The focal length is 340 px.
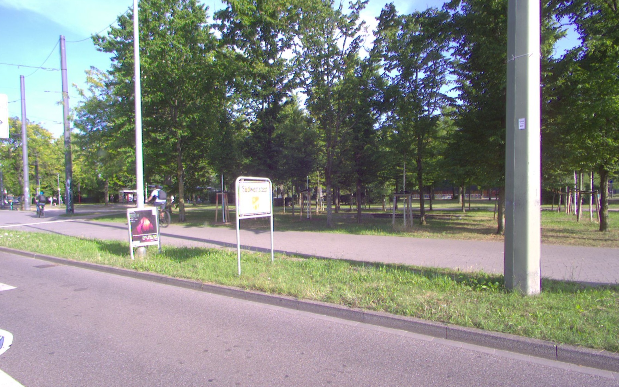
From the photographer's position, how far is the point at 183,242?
33.4ft

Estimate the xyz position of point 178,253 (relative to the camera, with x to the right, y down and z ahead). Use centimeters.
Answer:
(-318, 140, 813)

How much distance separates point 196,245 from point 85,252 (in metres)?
2.94

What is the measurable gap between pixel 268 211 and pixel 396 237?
4701 millimetres

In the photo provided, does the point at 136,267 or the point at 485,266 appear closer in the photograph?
the point at 485,266

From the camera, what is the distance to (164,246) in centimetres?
930

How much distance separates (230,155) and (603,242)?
46.9 feet

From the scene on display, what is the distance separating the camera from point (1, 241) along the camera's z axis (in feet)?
38.3

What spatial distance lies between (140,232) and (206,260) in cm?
214

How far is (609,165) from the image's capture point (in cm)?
1107

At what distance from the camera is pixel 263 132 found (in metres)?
14.7

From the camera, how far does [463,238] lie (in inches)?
382

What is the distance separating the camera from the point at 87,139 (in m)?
22.6

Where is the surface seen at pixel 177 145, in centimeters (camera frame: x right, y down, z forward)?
(-724, -249, 1847)

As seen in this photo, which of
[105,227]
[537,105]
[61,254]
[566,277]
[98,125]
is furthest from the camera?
[98,125]

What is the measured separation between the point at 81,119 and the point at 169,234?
601 inches

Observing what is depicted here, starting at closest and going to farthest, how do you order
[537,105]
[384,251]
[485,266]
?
[537,105]
[485,266]
[384,251]

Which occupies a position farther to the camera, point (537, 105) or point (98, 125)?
point (98, 125)

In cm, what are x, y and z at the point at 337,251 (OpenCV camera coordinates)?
(68, 134, 805)

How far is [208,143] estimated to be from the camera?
17882 mm

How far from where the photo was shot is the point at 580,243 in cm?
834

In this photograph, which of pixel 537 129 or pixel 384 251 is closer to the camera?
pixel 537 129

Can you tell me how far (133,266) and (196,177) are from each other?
14374 millimetres
